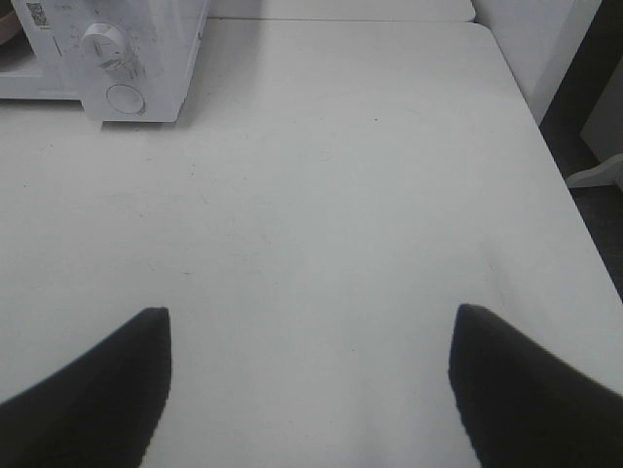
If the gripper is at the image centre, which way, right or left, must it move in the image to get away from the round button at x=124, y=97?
right

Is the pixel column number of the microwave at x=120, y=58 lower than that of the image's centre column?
yes

